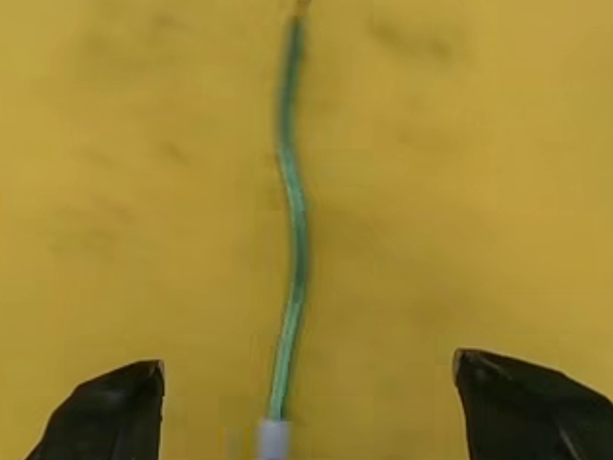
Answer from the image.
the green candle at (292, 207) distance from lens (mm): 148
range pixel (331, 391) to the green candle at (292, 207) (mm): 36
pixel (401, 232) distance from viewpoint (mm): 151
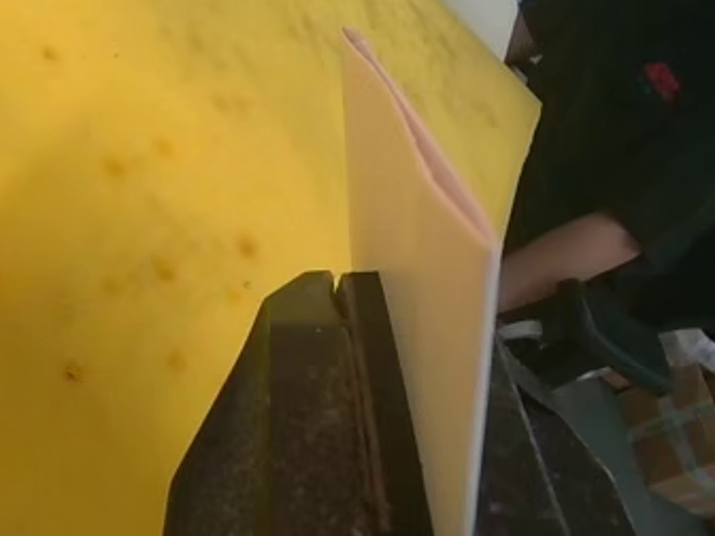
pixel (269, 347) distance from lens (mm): 68
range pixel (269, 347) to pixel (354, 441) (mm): 13
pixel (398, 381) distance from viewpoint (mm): 64
